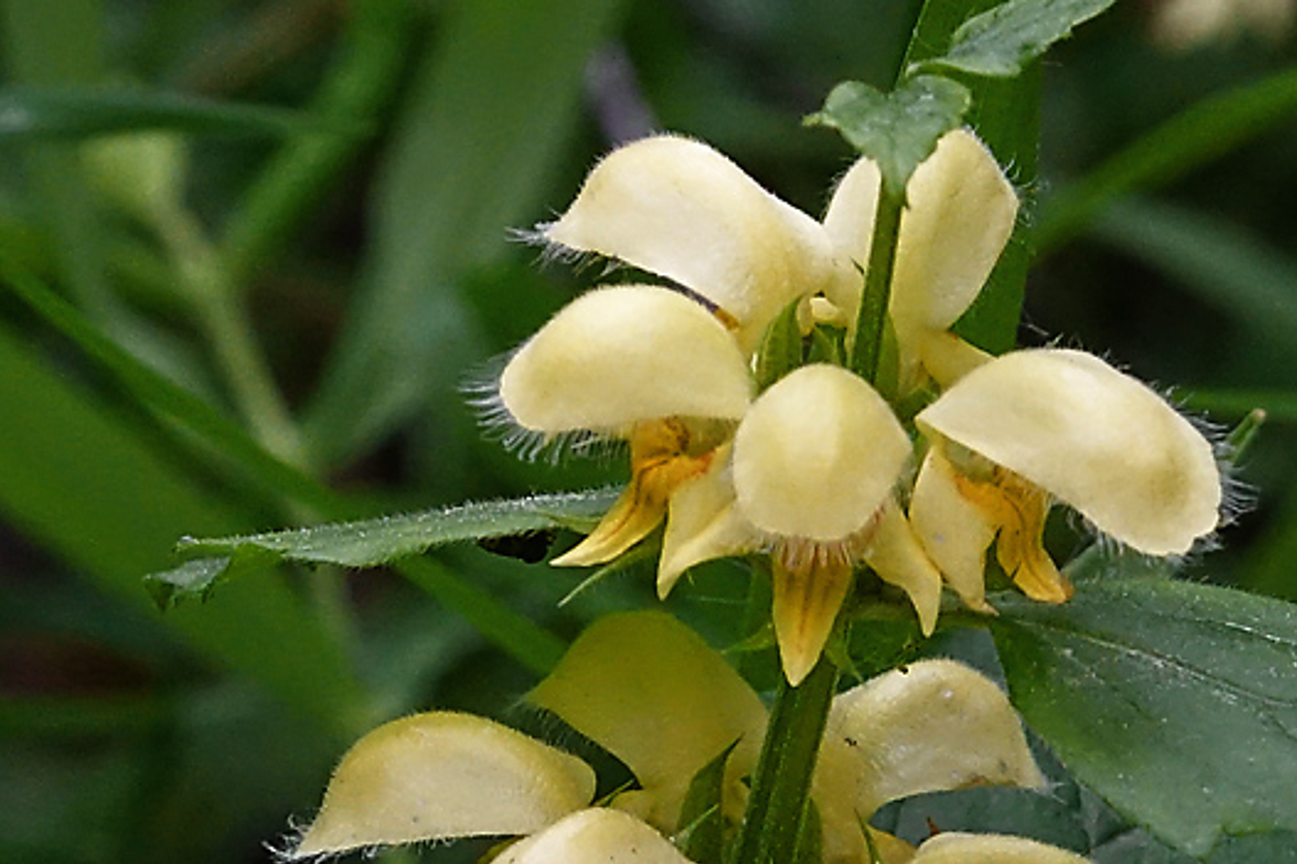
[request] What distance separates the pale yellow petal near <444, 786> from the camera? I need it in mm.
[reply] Roughly 174 mm
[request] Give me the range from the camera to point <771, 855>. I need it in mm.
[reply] Roughly 170 mm
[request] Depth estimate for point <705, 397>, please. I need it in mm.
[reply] Roughly 162 mm
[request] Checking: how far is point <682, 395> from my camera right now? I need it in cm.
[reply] Roughly 16.2 cm
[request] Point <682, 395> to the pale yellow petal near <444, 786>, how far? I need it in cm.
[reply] Roughly 2.3 cm
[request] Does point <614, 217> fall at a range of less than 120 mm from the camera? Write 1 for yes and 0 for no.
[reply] 0
